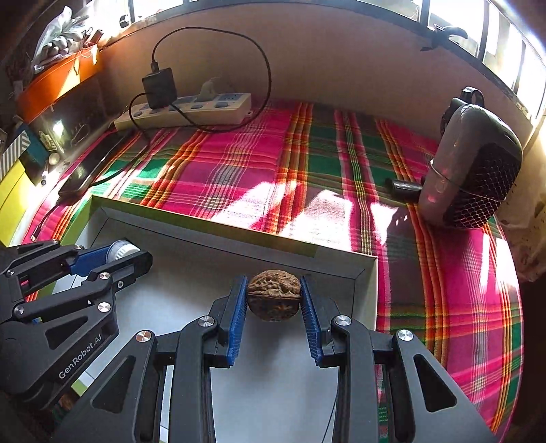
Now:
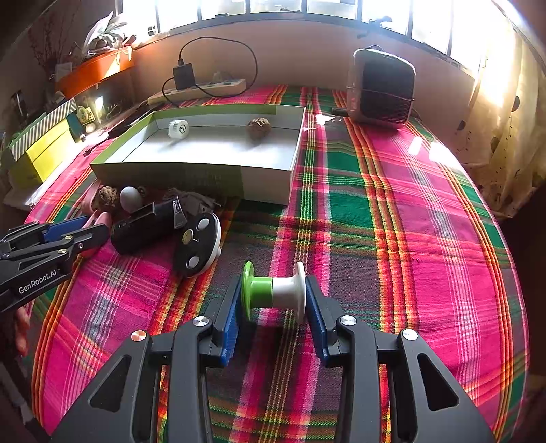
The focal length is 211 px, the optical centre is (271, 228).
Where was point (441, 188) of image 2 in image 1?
[492, 355]
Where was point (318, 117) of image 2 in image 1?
[375, 212]
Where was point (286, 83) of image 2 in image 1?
[311, 101]
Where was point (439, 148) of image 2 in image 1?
[501, 249]
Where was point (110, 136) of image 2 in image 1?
[60, 201]
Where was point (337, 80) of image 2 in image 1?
[384, 105]
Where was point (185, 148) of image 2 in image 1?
[146, 311]
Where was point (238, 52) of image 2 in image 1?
[242, 49]
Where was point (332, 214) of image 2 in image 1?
out of view
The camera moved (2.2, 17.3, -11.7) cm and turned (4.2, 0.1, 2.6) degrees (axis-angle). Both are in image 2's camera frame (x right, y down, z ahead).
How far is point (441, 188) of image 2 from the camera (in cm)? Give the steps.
Same point in image 1: (492, 355)
Lens distortion: too large to triangulate
Depth ≈ 19.2 cm
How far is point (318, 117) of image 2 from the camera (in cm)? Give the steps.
Same point in image 1: (375, 212)
Lens distortion: too large to triangulate
Depth ≈ 29.8 cm
